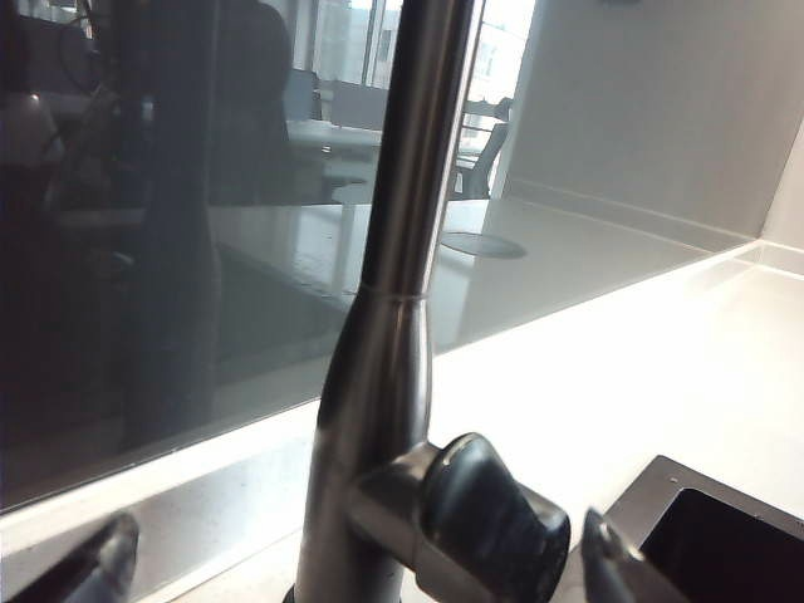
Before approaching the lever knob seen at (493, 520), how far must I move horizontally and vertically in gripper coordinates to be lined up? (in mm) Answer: Move the gripper 27 mm to the right and 23 mm down.
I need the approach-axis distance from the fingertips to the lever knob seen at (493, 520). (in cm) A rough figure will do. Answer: Estimated 2 cm.
